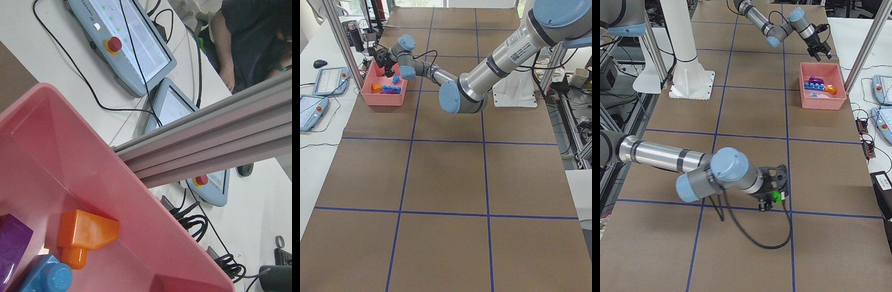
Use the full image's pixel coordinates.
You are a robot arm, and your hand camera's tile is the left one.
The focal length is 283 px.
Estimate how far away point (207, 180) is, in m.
0.657
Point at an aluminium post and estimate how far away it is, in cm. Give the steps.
Position in the image: (216, 134)
Edges: (213, 104), (240, 165)
Size in the image = √((240 − 213)² + (165 − 104)²) = 67 px
True size ≈ 6.5 cm
Distance from the camera = focal length × true size ÷ size in the image = 283 × 6.5 ÷ 67 = 27.5 cm
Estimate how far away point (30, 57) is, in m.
0.502
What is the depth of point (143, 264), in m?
0.387
